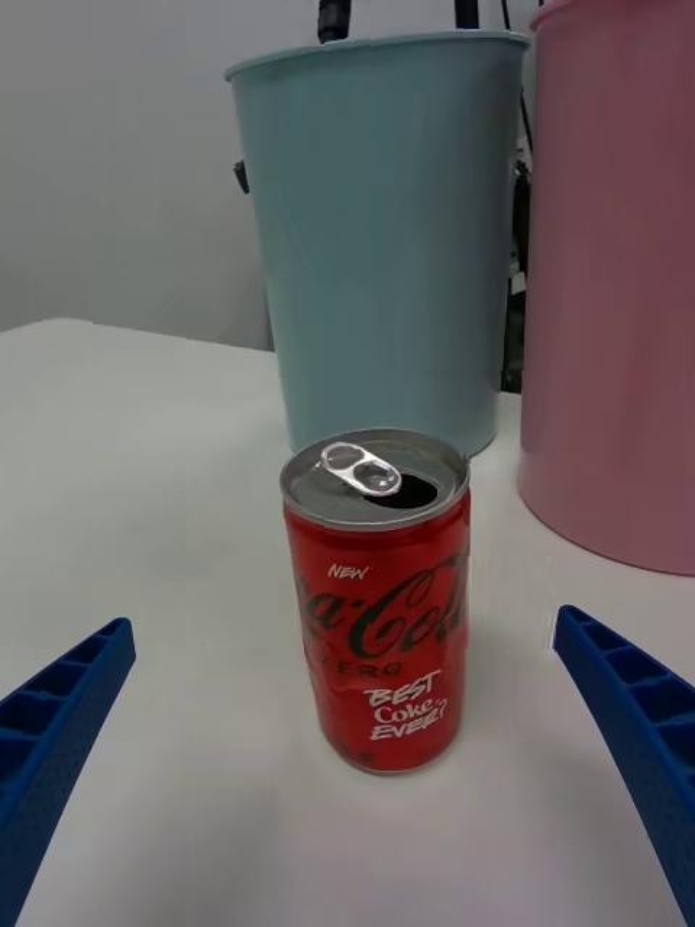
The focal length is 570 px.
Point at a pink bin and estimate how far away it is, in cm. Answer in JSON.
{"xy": [608, 416], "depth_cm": 24.1}
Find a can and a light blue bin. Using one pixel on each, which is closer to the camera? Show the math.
Can: pixel (380, 545), depth ≈ 13.8 cm
Light blue bin: pixel (384, 210), depth ≈ 27.6 cm
Compare the depths: 13.8 < 27.6
Answer: can
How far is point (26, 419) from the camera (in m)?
0.486
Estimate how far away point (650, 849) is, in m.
0.161
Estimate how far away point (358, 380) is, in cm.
32.7
